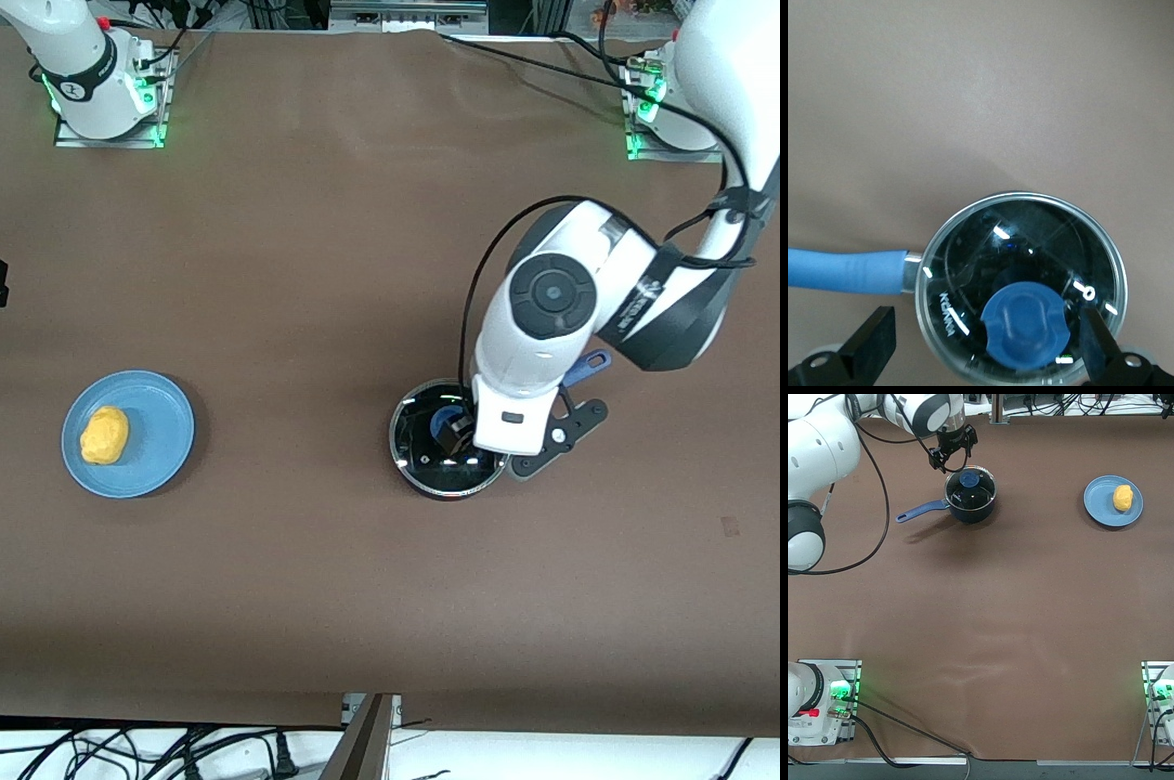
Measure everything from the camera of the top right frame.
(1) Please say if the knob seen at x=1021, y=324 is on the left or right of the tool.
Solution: Right
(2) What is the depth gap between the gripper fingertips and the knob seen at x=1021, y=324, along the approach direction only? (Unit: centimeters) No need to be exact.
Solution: 4 cm
